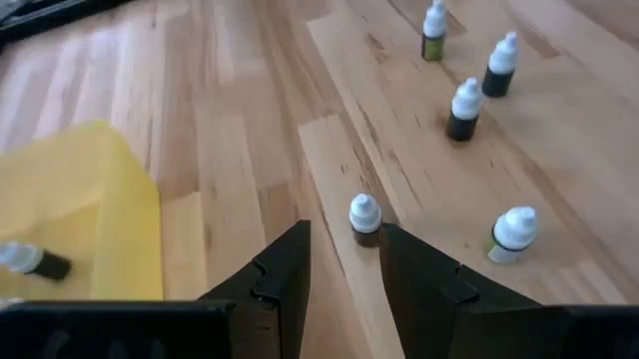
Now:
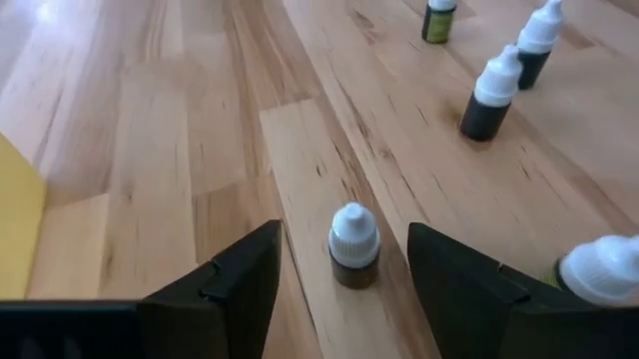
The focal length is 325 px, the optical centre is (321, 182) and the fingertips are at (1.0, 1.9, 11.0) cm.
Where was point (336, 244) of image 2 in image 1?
[354, 219]
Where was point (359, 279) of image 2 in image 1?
[370, 241]
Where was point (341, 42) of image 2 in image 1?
[357, 63]
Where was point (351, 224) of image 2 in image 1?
[362, 207]
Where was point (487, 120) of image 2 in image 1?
[463, 128]
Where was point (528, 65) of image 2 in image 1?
[498, 82]
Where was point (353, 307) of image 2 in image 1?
[368, 259]
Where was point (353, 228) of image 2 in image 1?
[363, 209]
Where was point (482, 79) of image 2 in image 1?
[455, 101]
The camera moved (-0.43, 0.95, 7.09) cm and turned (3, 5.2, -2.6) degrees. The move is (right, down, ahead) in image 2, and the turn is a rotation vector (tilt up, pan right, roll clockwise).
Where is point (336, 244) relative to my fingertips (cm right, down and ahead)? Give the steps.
Same point in image 1: (354, 219)
Lens distortion: small
With the camera's turn undone = (354, 219) rotated by (-3, -5.2, 2.6) degrees = (322, 237)
Shift in x = 322 - 336 = -14 px
Pixels from centre = 322 - 321 = 1 px
Depth = (focal length × move right - pixels from centre × move ahead) / shift = (325 × (-0.43) - 1 × 7.09) / (-14) = (-139.75 - 7.09) / (-14) = -146.84 / (-14) = 10.5 cm
Right of the camera = (x - centre x) × depth / focal length = (336 - 321) × 10.5 / 325 = 0.5 cm
Down from the camera = (y - centre y) × depth / focal length = (244 - 182) × 10.5 / 325 = 2.0 cm
Offset = (right, down, depth) - fingertips = (0.5, 2.0, 10.5) - (1.0, 1.9, 11.0) = (-0.5, 0.1, -0.5) cm
Between the fingers? yes
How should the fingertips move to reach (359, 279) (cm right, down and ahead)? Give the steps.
Same point in image 1: (370, 241)
Lens distortion: small
With the camera's turn undone = (370, 241) rotated by (-3, -5.2, 2.6) degrees = (337, 260)
Shift in x = 337 - 359 = -22 px
Pixels from centre = 337 - 321 = 16 px
Depth = (focal length × move right - pixels from centre × move ahead) / shift = (325 × (-0.43) - 16 × 7.09) / (-22) = (-139.75 - 113.44) / (-22) = -253.19 / (-22) = 11.5 cm
Right of the camera = (x - centre x) × depth / focal length = (359 - 321) × 11.5 / 325 = 1.3 cm
Down from the camera = (y - centre y) × depth / focal length = (279 - 182) × 11.5 / 325 = 3.4 cm
Offset = (right, down, depth) - fingertips = (1.3, 3.4, 11.5) - (1.0, 1.9, 11.0) = (0.3, 1.5, 0.5) cm
Between the fingers? maybe
